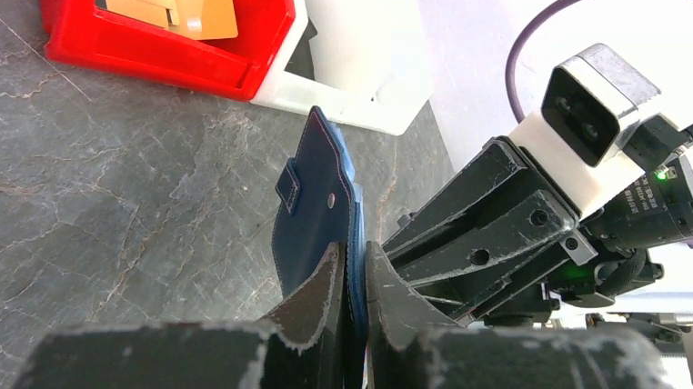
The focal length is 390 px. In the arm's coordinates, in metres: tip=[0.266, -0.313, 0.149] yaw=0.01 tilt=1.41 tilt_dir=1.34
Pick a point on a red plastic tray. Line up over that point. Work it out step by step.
Red plastic tray: at (101, 41)
Where the gripper would land: (156, 289)
Gap right in the image ≈ -0.073 m
Gap up in the image ≈ 0.101 m
Image right, in the arm's axes = (cos(yaw), sin(yaw)) = (cos(0.01), sin(0.01)) = (1.000, 0.010)
Image up, in the arm's axes = (-sin(yaw), cos(yaw)) = (-0.010, 1.000)
Move = gap right * image right + gap up * image up = -0.073 * (1.000, 0.010) + 0.101 * (-0.010, 1.000) = (-0.074, 0.100) m
New position = tip + move = (0.266, -0.313) + (-0.074, 0.100) = (0.192, -0.213) m
Length of the move = sqrt((-0.074)^2 + 0.100^2) = 0.124 m
Lined up to begin with (within 0.02 m)? 0.124 >= 0.02, so no
